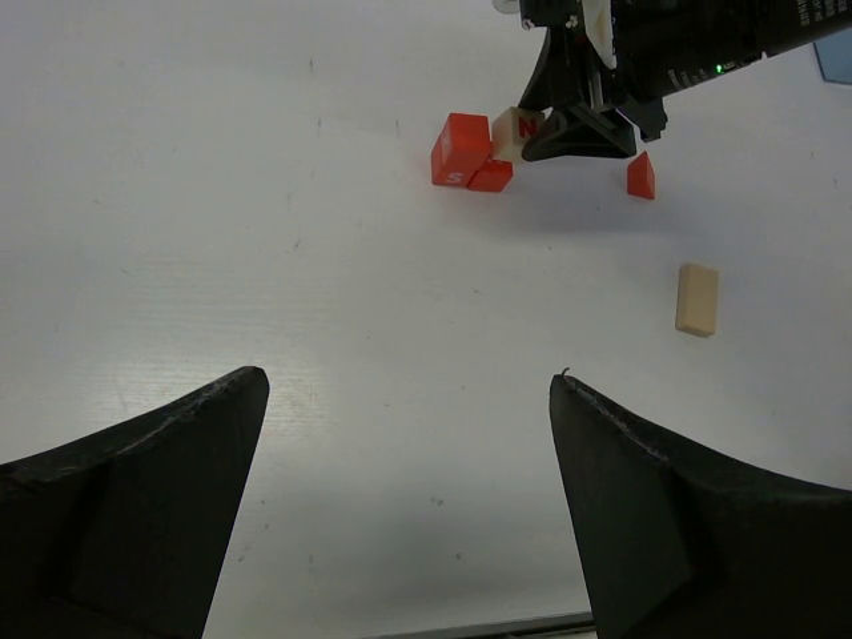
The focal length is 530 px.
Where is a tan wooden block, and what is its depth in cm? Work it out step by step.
Location: (699, 280)
Edge pixels: (695, 334), (699, 265)
Size in pixels = sqrt((699 - 695)**2 + (334 - 265)**2) = 69 px
Real size ~ 6.2 cm
Depth = focal length * real size / size in pixels = 530 * 6.2 / 69 = 47.6 cm
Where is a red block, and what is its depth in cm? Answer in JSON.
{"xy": [462, 147], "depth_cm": 37.5}
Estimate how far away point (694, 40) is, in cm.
25.8
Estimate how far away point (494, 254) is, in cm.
42.5
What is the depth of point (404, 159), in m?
0.427
